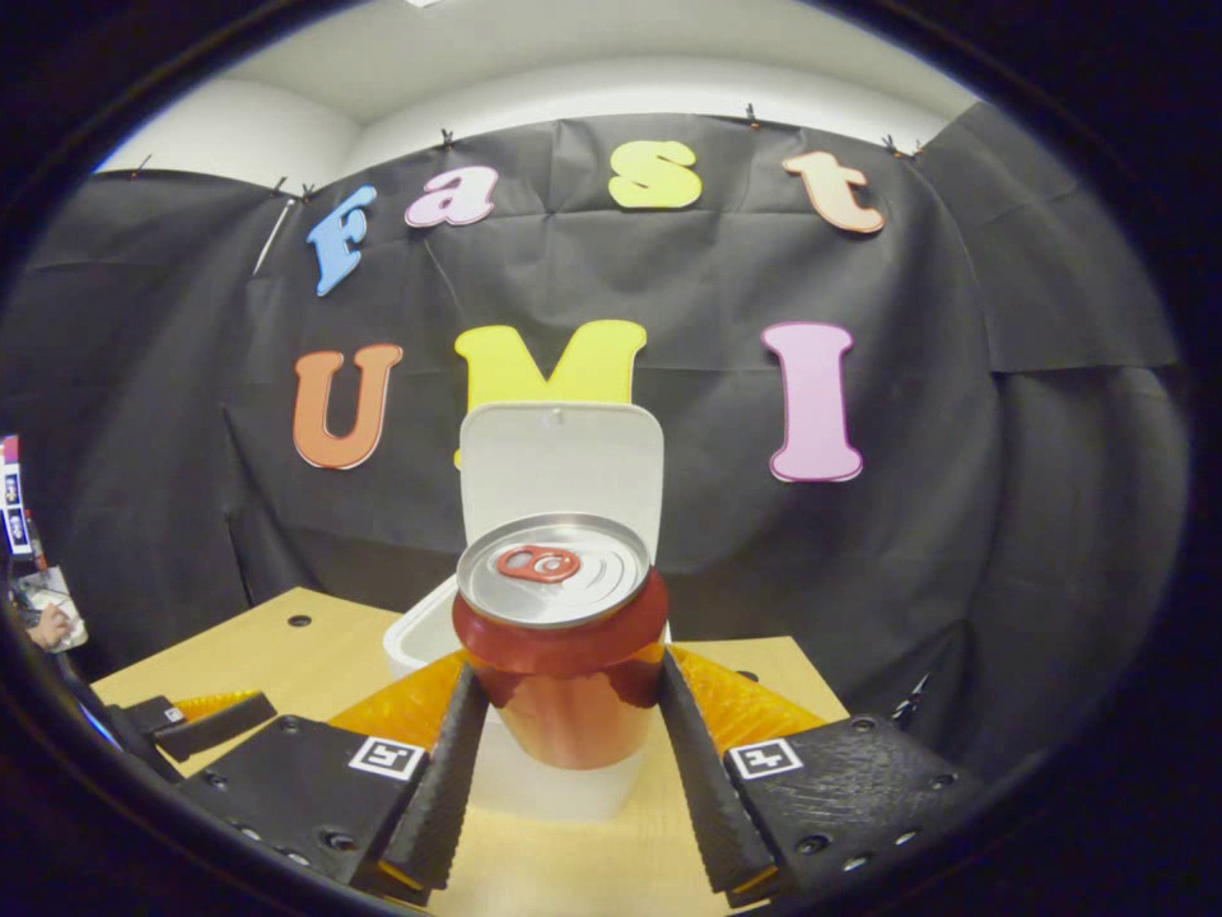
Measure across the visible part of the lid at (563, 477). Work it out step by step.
Real size ~ 19.5 cm
Opposite edges: (459, 470), (663, 485)
Size in pixels = sqrt((663 - 459)**2 + (485 - 470)**2) = 205 px
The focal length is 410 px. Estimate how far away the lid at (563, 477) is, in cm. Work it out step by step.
Distance from the camera = focal length * real size / size in pixels = 410 * 19.5 / 205 = 39.0 cm
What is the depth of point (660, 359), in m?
0.663
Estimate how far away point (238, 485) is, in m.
0.782
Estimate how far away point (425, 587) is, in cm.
76.8
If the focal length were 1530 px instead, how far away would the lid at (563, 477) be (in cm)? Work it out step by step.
Distance from the camera = focal length * real size / size in pixels = 1530 * 19.5 / 205 = 145.5 cm
